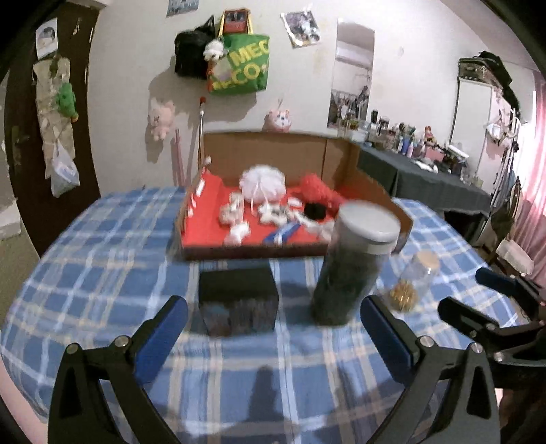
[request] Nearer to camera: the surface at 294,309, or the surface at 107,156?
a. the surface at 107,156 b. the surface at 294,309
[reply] b.
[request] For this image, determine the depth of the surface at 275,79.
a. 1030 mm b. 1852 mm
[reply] a.
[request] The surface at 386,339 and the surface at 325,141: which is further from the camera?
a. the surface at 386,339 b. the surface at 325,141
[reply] b.
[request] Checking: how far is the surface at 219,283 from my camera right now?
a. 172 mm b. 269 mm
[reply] a.
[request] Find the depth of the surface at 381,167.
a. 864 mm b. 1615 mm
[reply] a.
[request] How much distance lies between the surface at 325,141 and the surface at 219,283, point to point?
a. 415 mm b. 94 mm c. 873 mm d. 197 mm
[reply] a.
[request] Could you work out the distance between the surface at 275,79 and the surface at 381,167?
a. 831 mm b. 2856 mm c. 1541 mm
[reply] a.
